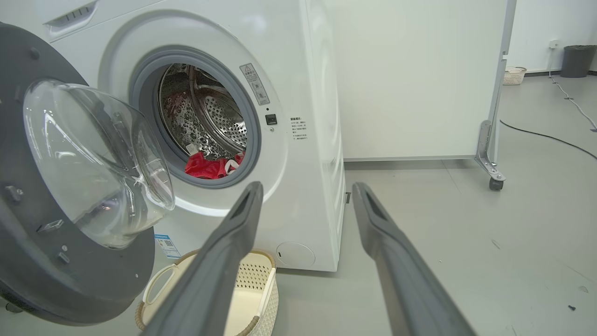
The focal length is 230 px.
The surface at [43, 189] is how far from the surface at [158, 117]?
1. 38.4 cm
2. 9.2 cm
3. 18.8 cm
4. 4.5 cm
1
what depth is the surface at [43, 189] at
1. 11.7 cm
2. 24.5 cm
2
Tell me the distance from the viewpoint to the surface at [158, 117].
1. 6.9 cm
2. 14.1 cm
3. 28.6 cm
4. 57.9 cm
4
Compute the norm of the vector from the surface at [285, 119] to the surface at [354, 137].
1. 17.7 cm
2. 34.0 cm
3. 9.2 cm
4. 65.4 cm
4
